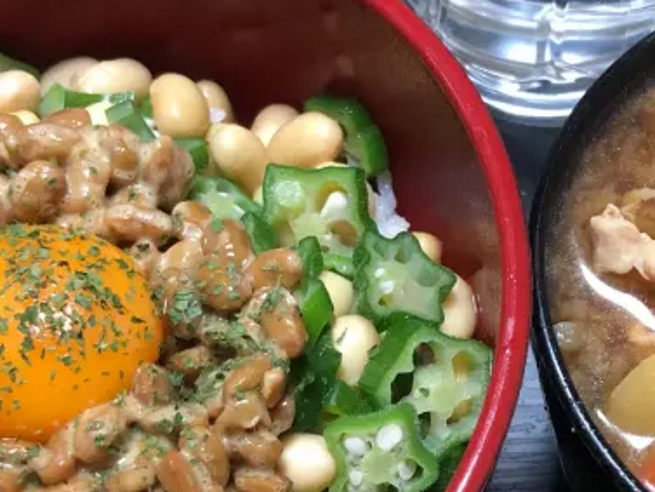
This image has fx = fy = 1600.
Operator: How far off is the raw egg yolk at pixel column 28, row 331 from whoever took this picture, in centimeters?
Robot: 25.3 cm
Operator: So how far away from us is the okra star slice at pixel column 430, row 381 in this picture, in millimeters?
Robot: 273 mm
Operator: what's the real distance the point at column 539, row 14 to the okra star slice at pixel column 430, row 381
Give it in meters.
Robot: 0.113 m
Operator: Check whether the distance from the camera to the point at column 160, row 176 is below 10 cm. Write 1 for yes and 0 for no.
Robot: 0
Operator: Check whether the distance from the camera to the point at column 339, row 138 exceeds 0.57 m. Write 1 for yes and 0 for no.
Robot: 0
